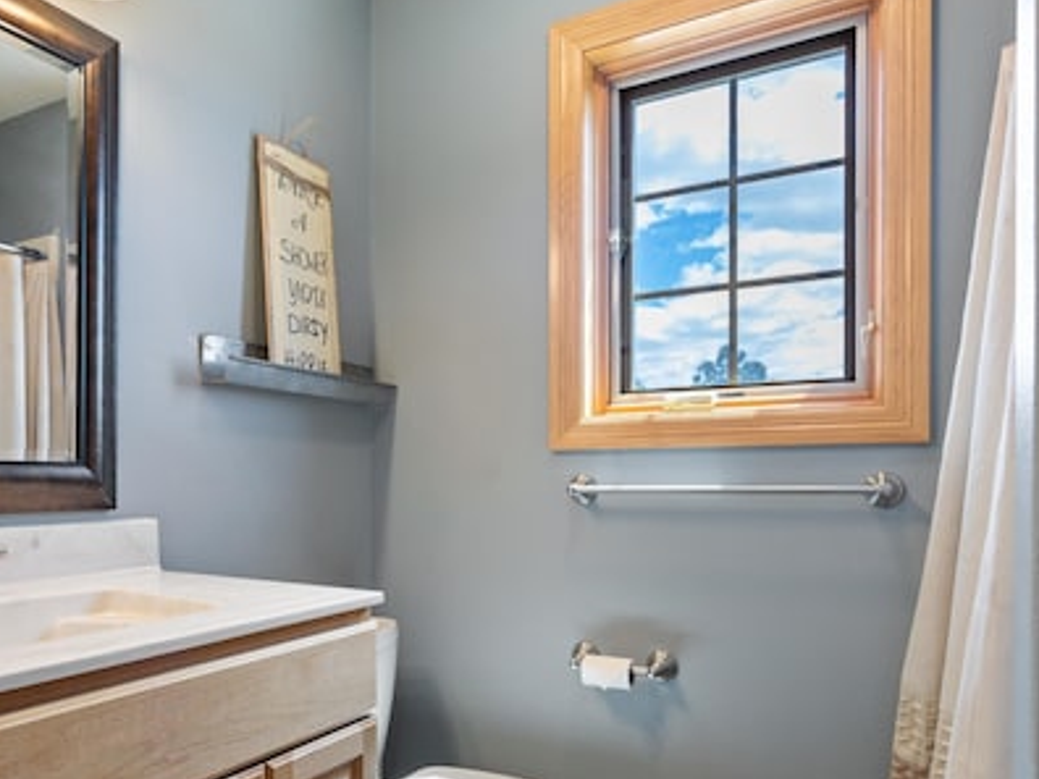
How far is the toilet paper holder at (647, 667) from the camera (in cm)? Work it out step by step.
Edge pixels: (570, 660), (678, 670)
True size ≈ 24.3 cm
Apparent size = √((678 - 570)² + (670 - 660)²) = 108 px
Focal length ≈ 750 px
Distance = focal length · true size / apparent size = 750 · 24.3 / 108 = 168.8 cm
